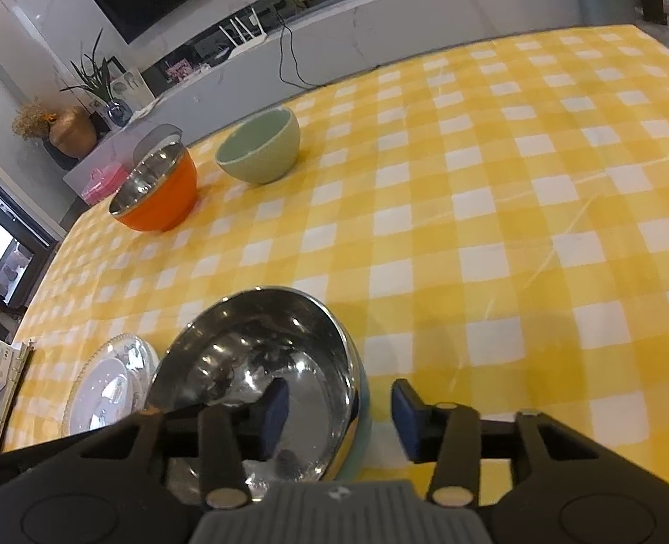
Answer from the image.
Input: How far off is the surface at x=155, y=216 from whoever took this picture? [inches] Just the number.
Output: 16.2
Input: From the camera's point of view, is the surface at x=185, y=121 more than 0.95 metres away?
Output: Yep.
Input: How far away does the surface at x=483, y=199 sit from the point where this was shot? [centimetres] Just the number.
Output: 26.3
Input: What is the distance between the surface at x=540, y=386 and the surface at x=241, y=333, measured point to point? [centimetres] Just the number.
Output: 16.1
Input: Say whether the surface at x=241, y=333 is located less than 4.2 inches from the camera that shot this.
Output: Nope.
